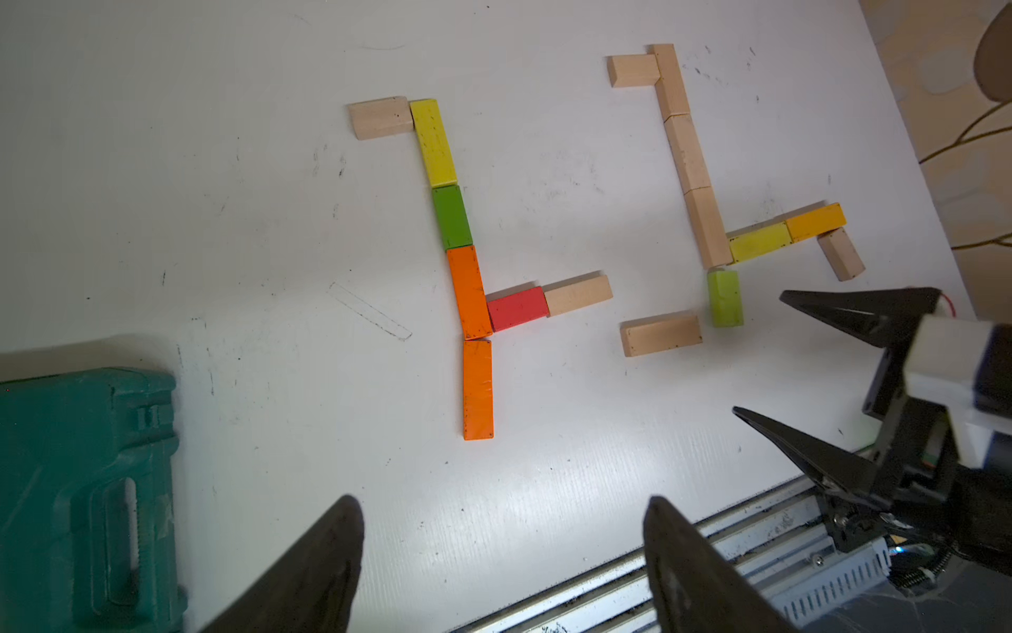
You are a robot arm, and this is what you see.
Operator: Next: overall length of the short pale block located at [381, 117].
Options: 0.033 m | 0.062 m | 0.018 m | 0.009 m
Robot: 0.062 m
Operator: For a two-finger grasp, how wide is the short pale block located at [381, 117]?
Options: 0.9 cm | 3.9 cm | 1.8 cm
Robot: 3.9 cm
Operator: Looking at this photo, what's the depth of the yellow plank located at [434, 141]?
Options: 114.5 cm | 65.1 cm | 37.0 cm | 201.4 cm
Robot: 37.0 cm
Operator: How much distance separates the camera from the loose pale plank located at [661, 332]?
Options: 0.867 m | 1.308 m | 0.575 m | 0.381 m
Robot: 0.381 m
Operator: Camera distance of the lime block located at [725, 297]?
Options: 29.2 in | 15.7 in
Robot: 15.7 in
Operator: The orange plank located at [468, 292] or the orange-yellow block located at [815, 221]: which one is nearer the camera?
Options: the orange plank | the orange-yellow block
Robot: the orange plank
